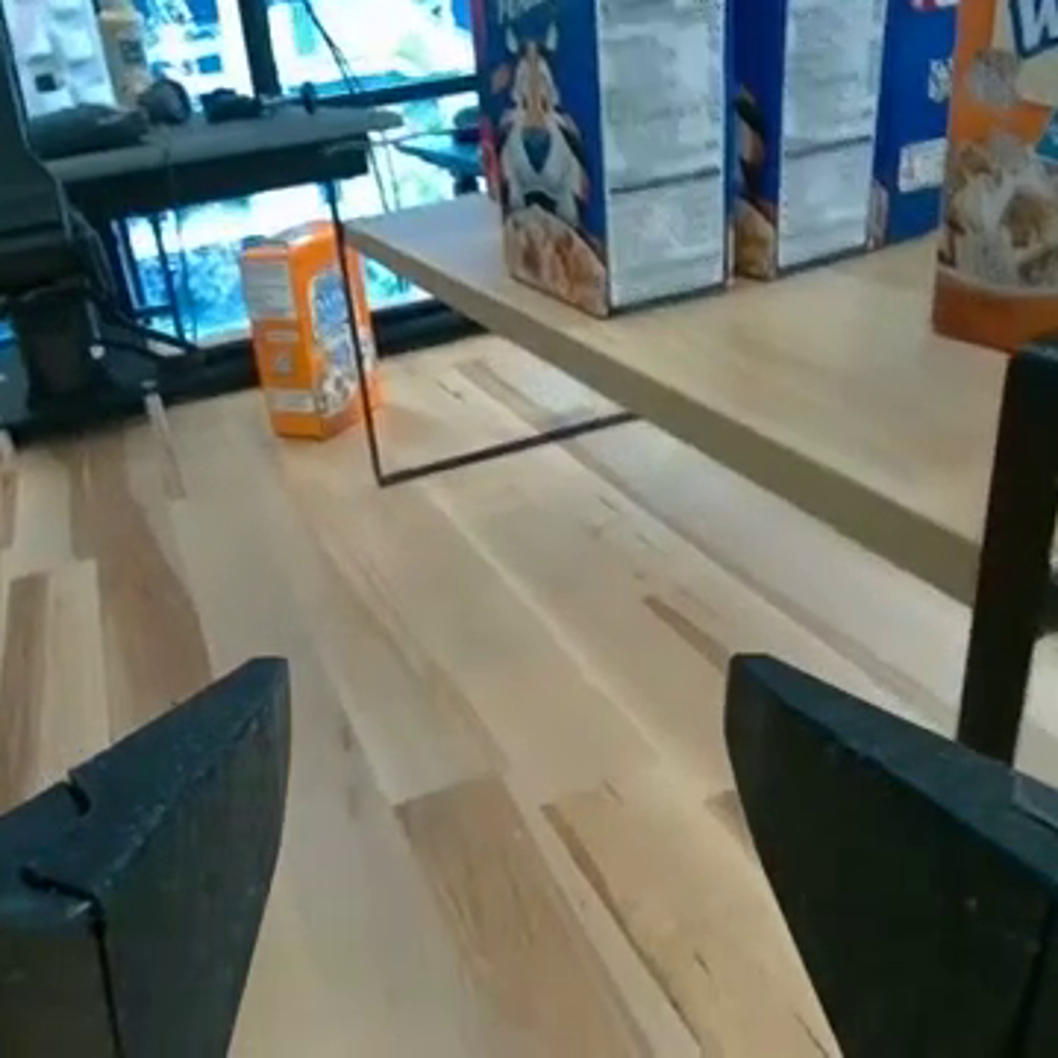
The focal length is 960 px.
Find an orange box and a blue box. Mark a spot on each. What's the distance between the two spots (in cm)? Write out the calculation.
Orange box: pixel (289, 263), depth ≈ 56.6 cm
Blue box: pixel (598, 69), depth ≈ 24.0 cm
Gap across the image ≈ 13.2 cm
Depth gap = 56.6 - 24.0 = 32.6 cm
Straight-line distance = √(gap across the image² + depth gap²) = √(13.2² + 32.6²) = 35.2 cm
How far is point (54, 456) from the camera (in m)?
0.65
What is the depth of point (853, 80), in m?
0.27
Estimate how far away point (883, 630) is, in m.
0.37
